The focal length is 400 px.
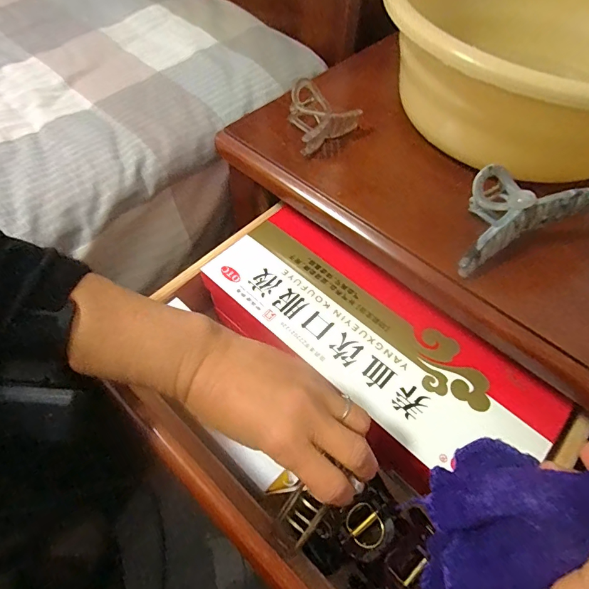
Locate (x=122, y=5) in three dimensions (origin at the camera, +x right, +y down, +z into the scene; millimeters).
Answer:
(-249, -418, 583)

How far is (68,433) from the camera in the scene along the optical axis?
0.340 metres

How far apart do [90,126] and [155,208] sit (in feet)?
0.396

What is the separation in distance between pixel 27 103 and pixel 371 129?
0.399m

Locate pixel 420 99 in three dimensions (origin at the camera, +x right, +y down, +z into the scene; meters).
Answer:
(0.127, -0.196, 0.406)

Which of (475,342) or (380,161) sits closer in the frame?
(475,342)

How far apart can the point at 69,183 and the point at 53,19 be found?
338 millimetres

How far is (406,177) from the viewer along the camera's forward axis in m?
0.390

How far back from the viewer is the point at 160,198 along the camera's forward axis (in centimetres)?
45.4

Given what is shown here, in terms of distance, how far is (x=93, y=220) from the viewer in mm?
410

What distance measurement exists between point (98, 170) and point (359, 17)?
395 millimetres

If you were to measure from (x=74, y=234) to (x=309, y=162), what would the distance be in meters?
0.247

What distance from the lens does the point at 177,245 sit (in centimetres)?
50.1

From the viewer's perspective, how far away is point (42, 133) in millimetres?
448

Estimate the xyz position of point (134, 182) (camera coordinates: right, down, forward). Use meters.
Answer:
(-0.171, -0.119, 0.429)

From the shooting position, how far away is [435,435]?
0.318 m

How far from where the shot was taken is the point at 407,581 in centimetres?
30.2

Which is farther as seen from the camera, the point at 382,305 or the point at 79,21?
the point at 79,21

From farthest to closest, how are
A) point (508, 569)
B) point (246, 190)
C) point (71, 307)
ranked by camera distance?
point (246, 190), point (71, 307), point (508, 569)

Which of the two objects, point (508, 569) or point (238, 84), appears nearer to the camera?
point (508, 569)

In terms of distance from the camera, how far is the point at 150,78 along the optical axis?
507 millimetres

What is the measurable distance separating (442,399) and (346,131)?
27.4 centimetres

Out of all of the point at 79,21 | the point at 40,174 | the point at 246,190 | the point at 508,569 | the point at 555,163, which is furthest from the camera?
the point at 79,21
